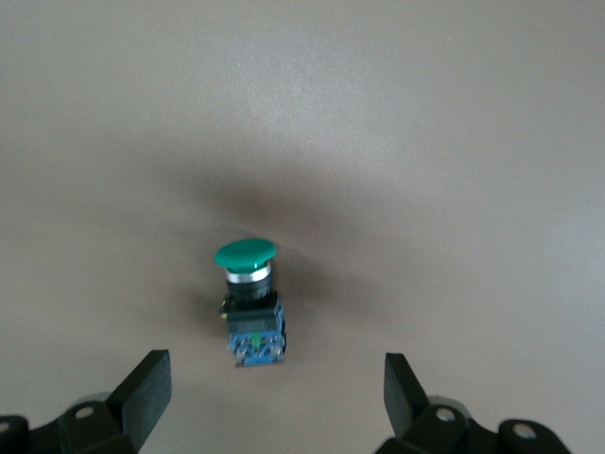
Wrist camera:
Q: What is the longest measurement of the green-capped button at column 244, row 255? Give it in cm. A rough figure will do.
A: 4 centimeters
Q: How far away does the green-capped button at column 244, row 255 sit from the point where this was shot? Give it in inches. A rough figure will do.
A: 9 inches
